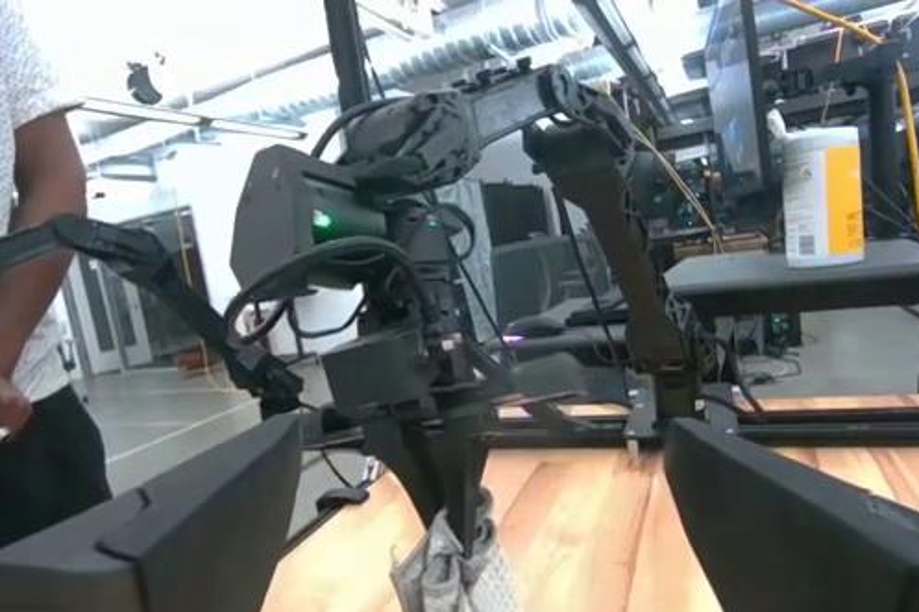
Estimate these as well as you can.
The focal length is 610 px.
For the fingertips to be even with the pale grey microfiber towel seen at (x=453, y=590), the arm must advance 0.15 m.
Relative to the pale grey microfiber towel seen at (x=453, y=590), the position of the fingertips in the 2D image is higher.
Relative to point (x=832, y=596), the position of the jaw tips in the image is higher.
